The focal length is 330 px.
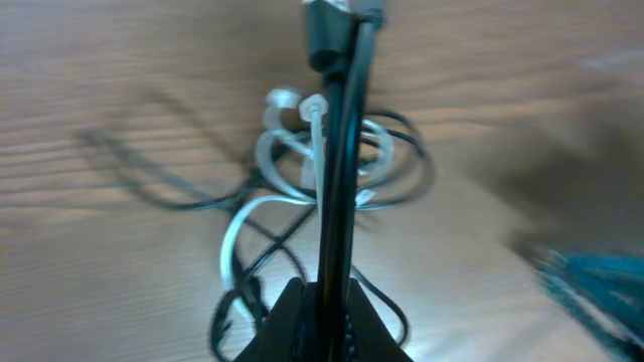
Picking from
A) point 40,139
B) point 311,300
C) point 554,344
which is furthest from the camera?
point 554,344

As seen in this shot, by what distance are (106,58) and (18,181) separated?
0.418 feet

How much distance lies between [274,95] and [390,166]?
0.13 meters

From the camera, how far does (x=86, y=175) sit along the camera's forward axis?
0.916 feet

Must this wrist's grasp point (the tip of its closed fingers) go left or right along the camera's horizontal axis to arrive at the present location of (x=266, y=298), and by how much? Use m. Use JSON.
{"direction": "left", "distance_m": 0.050}

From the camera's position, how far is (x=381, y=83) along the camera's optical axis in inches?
12.15

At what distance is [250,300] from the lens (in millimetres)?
286

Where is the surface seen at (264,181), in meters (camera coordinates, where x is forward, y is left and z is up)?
(0.293, 0.054, 0.000)

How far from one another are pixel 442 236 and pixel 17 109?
391mm

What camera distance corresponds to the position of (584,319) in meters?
0.25

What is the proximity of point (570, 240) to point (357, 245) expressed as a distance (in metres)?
0.21

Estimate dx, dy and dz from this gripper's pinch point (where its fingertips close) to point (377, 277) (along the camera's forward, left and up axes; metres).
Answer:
(0.203, -0.050, -0.053)

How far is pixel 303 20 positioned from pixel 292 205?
17.3 centimetres

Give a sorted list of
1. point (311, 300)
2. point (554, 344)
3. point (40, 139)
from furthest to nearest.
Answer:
point (554, 344), point (40, 139), point (311, 300)

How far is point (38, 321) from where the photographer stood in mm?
269

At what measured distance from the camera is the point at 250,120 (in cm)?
29.5

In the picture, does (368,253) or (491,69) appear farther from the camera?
(491,69)

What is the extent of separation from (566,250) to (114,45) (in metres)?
0.46

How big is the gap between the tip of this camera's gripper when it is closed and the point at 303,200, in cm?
20.1

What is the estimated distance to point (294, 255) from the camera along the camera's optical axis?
0.957ft

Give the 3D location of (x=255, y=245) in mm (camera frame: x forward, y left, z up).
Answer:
(289, 61, -57)

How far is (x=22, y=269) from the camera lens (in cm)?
27.0

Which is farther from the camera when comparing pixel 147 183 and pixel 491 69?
pixel 491 69

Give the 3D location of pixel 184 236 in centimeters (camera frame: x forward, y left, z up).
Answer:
(28.4, 12.2, -4.8)

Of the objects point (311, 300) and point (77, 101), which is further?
point (77, 101)

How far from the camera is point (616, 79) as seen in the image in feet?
1.09

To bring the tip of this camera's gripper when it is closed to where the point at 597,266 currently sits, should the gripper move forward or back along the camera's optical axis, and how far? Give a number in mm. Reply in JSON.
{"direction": "forward", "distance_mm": 106}
